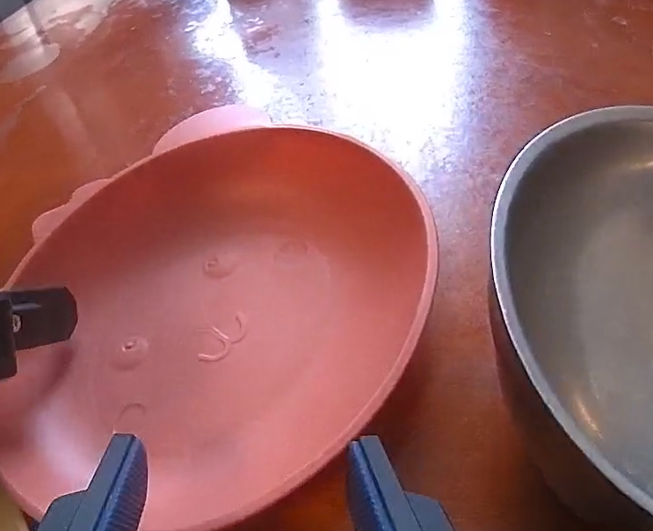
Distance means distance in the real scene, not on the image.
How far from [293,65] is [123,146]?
0.333ft

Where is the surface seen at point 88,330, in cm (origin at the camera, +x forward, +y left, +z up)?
(17.6, 8.3, -2.2)

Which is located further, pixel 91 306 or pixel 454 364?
pixel 91 306

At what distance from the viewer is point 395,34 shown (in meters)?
0.295

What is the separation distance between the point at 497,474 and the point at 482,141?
142 mm

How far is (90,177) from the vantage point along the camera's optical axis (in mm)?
246

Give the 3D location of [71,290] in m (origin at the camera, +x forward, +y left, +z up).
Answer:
(0.179, 0.091, -0.008)

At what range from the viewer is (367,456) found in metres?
0.105

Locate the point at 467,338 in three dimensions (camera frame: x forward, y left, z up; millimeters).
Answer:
(165, -44, -22)

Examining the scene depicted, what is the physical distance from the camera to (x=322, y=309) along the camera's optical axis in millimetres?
172

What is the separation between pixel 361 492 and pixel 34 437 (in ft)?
0.335

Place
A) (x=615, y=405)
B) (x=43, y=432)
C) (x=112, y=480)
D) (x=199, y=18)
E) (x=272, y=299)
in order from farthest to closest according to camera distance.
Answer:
(x=199, y=18) > (x=272, y=299) > (x=43, y=432) > (x=615, y=405) > (x=112, y=480)

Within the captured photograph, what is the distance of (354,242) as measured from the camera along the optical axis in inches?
7.03

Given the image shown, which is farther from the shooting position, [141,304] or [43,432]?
[141,304]

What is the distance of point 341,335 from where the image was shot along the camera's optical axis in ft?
0.532

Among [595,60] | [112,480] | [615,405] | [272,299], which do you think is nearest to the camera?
[112,480]

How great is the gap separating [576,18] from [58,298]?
330 mm

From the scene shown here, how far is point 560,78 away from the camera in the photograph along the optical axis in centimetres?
25.0

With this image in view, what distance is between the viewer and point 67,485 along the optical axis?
0.420 feet

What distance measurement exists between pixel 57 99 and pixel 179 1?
0.462 ft

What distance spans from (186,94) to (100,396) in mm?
183

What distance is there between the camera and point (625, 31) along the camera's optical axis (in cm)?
28.3

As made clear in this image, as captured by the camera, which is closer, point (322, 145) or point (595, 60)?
point (322, 145)
